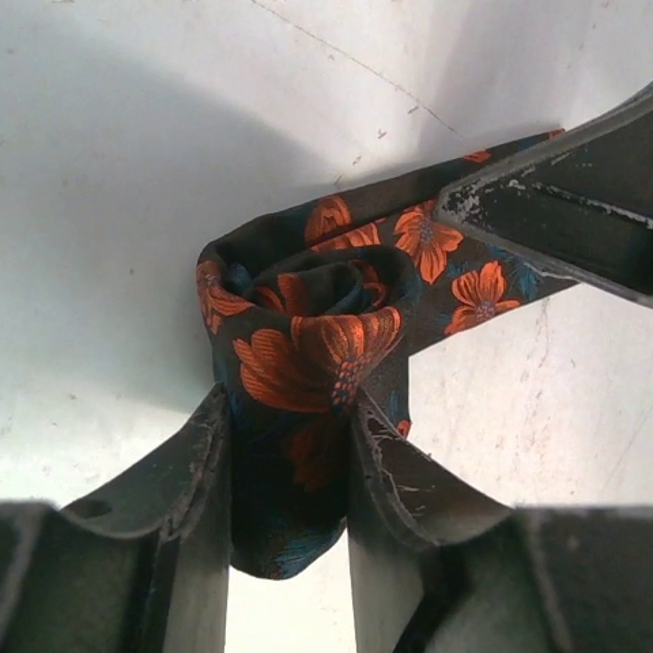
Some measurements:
How far does the hand have to reach forward to get level with the fabric seen at (342, 282)?
=> 1.9 cm
Sideways distance, fingertips to the fabric seen at (342, 282)?
=> right by 1.2 cm
